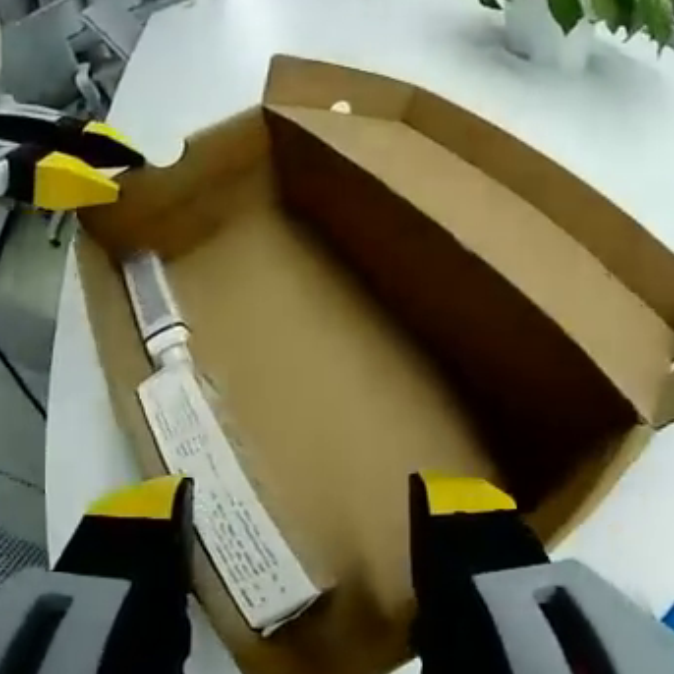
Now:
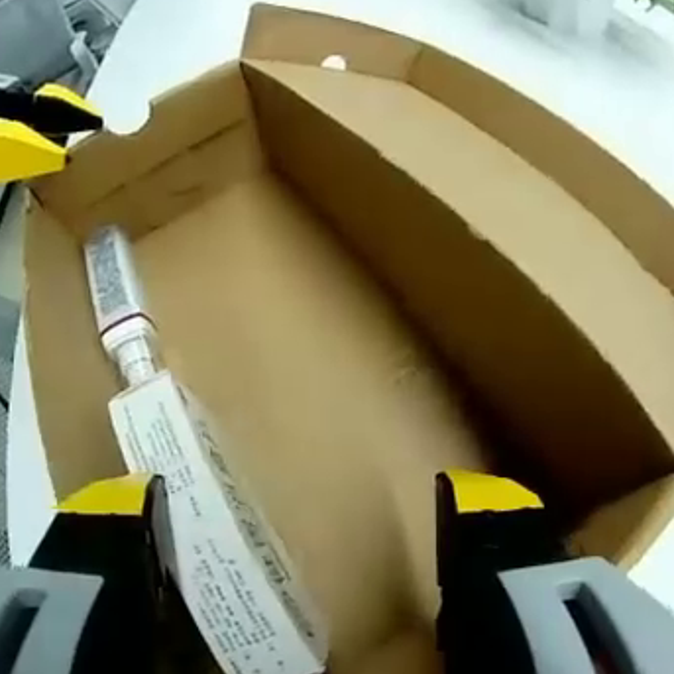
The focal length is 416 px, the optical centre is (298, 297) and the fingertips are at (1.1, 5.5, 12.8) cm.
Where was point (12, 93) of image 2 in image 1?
[61, 127]
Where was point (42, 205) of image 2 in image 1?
[85, 227]
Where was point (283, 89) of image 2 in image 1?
[301, 131]
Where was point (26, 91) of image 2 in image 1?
[74, 126]
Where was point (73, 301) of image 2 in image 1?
[118, 312]
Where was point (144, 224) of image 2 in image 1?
[176, 246]
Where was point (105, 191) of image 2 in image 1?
[141, 217]
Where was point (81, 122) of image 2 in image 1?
[125, 157]
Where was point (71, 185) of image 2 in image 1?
[111, 211]
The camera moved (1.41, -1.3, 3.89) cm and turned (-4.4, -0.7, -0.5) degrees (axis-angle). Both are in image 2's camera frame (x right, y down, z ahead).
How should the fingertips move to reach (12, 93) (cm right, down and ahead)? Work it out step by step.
In image 1: (61, 127)
Lens distortion: too large to triangulate
Depth by eye: about 17.8 cm
Right of the camera: about -16.7 cm
Down from the camera: about -12.0 cm
From the fingertips = (right, down, depth) - fingertips = (-16.7, -12.0, 17.8) - (1.1, 5.5, 12.8) = (-17.8, -17.5, 5.0) cm
Between the fingers? no
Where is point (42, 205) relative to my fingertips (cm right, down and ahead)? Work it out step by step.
In image 1: (85, 227)
Lens distortion: too large to triangulate
Depth by eye: about 21.2 cm
Right of the camera: about -15.5 cm
Down from the camera: about -5.6 cm
From the fingertips = (right, down, depth) - fingertips = (-15.5, -5.6, 21.2) - (1.1, 5.5, 12.8) = (-16.6, -11.1, 8.4) cm
Between the fingers? no
